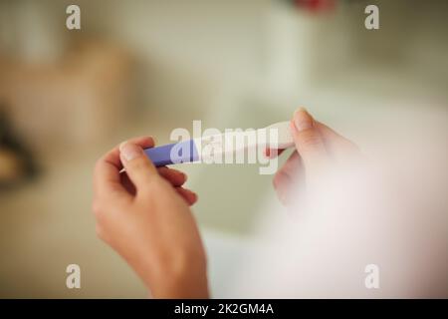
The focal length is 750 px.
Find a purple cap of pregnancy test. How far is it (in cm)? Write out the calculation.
Location: (173, 154)
Edges: (147, 156), (196, 151)
Size in pixels = √((196 - 147)² + (156 - 151)²) = 49 px
Physical size ≈ 4.0 cm
Depth = focal length · physical size / size in pixels = 750 · 4.0 / 49 = 61.2 cm
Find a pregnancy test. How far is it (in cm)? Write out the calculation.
Location: (222, 145)
Edges: (148, 157), (290, 133)
Size in pixels = √((290 - 148)² + (157 - 133)²) = 144 px
Physical size ≈ 11.6 cm
Depth = focal length · physical size / size in pixels = 750 · 11.6 / 144 = 60.4 cm
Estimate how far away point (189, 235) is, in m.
0.544
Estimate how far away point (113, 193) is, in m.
0.569
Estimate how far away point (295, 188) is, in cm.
66.8
